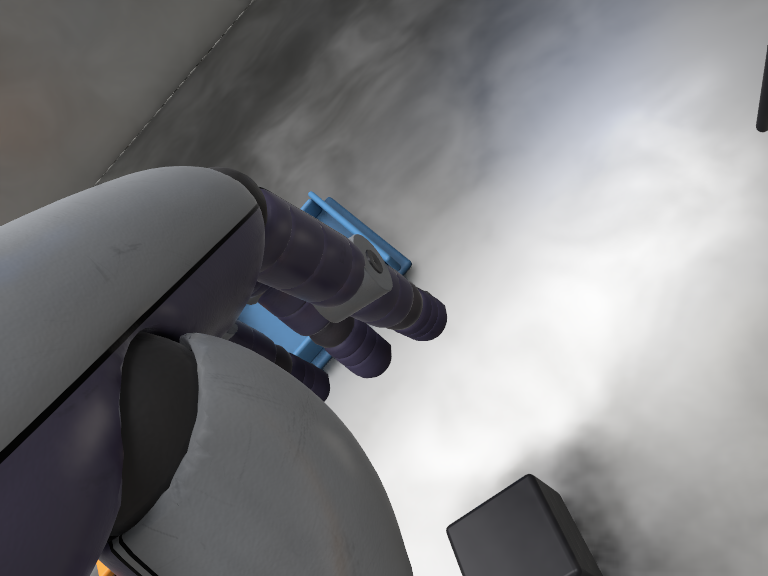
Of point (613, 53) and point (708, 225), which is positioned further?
point (613, 53)

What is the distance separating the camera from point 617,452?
22.2 centimetres

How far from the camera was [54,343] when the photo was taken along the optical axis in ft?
0.229

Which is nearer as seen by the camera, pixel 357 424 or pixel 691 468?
pixel 691 468

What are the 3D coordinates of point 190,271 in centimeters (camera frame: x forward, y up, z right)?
(9.7, 0.2, -2.7)

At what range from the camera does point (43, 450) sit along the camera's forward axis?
6.3 centimetres

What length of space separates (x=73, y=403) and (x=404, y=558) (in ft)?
0.174

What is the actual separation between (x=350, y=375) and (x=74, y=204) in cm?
22.6

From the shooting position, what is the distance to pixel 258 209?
0.129m

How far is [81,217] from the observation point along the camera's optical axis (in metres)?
0.091

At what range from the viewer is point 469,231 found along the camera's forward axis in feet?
1.033

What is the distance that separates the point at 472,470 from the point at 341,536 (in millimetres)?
172

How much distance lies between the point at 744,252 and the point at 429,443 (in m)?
0.130

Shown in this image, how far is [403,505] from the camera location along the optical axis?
261 mm

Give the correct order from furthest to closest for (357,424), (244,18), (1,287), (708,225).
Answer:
(244,18), (357,424), (708,225), (1,287)

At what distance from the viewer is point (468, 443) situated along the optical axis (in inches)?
10.15

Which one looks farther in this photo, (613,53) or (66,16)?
(66,16)

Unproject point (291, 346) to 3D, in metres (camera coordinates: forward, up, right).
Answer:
(0.344, -0.029, -0.046)

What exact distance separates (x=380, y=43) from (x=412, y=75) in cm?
5.9

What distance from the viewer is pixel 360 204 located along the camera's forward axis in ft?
1.236

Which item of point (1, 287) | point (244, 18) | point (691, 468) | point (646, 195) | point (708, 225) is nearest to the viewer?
point (1, 287)

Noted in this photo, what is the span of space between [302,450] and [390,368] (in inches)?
8.55

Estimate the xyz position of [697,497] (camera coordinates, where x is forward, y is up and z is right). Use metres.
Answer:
(0.202, -0.060, 0.091)
